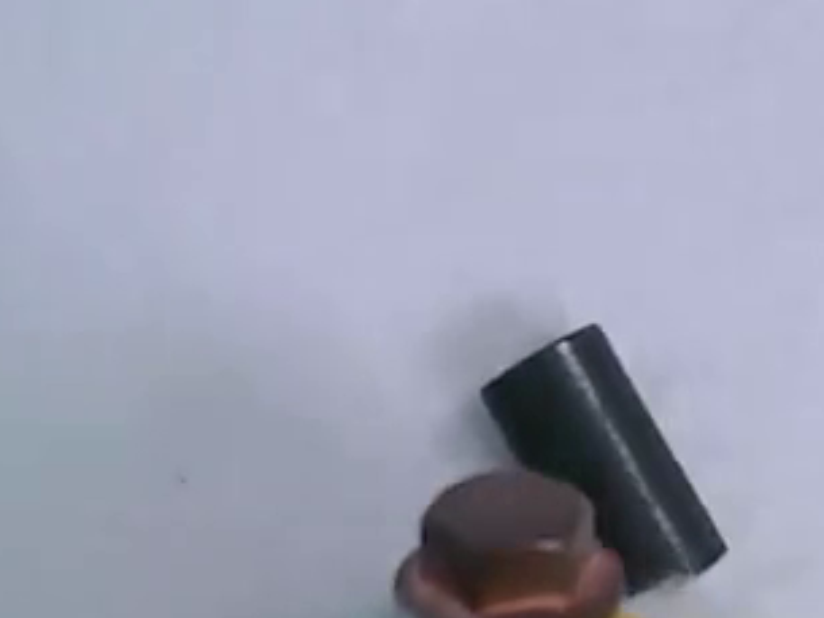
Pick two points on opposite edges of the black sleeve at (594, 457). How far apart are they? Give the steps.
Physical span ≈ 3.3 cm
Opposite edges: (533, 351), (666, 580)
Span in the image = √((666 - 533)² + (580 - 351)²) = 265 px
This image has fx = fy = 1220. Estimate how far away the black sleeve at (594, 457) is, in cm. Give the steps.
Depth = focal length × physical span / span in the image = 1220 × 3.3 / 265 = 15.2 cm
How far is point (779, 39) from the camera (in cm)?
18.1
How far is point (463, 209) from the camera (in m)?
0.173
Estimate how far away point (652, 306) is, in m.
0.173
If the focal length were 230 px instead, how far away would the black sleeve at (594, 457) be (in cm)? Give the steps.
Depth = focal length × physical span / span in the image = 230 × 3.3 / 265 = 2.9 cm
